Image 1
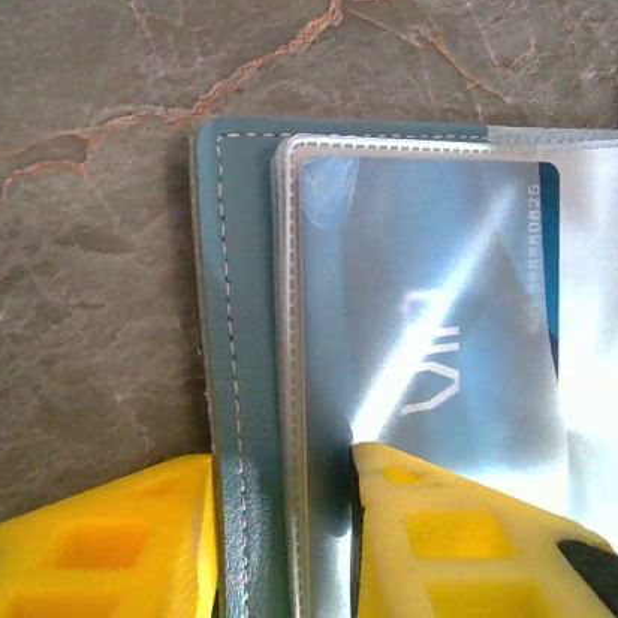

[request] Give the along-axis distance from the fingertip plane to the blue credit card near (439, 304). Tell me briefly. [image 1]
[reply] The blue credit card near (439, 304) is 1.8 cm ahead.
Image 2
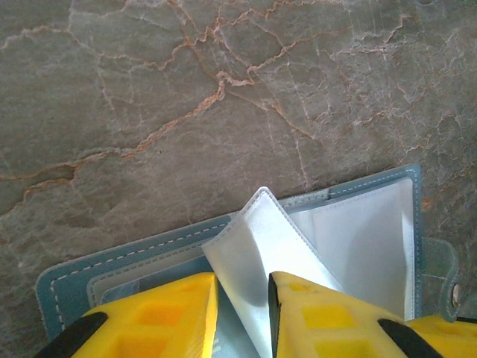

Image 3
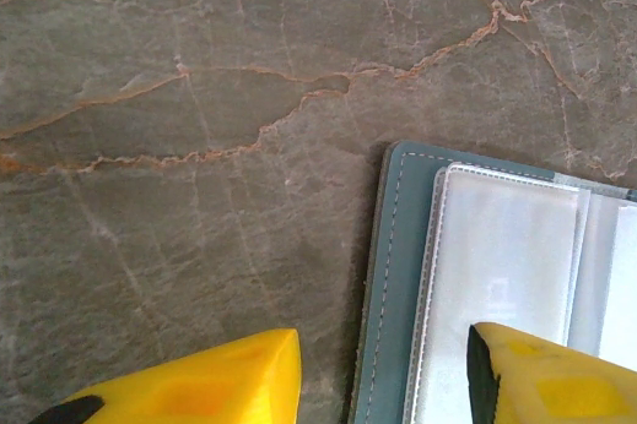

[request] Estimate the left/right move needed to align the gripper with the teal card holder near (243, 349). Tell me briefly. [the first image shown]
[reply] My estimate is 0.7 cm left.
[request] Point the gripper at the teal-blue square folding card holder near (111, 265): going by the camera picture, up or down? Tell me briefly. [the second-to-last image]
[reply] The answer is up.
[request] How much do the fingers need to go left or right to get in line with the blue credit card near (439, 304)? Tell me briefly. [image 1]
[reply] About 2.6 cm right.
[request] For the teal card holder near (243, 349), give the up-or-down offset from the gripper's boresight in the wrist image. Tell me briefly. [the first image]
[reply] That's 2.2 cm up, gripper frame.
